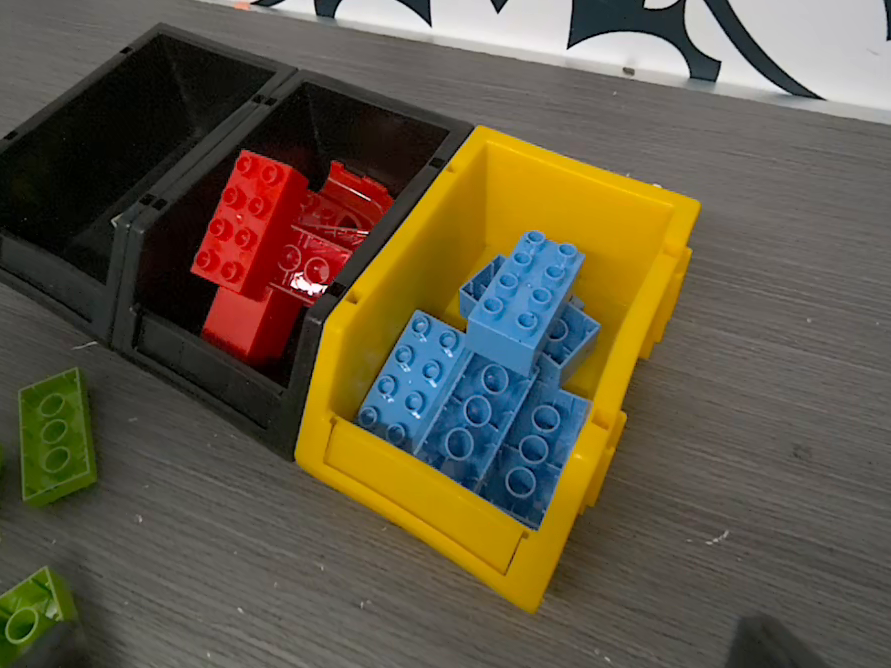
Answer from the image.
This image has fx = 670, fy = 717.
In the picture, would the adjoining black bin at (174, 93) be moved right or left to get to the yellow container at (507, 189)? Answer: Right.
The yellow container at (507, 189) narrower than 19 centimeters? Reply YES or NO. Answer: YES.
